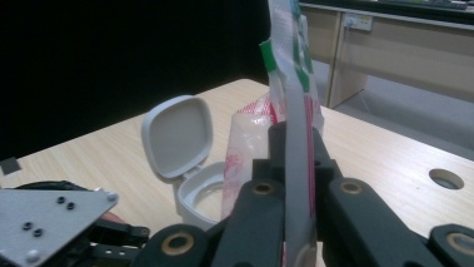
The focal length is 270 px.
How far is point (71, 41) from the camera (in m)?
0.735
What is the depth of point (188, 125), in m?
0.273
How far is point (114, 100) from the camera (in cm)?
88.9
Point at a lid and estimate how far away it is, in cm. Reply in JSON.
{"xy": [178, 133], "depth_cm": 26.5}
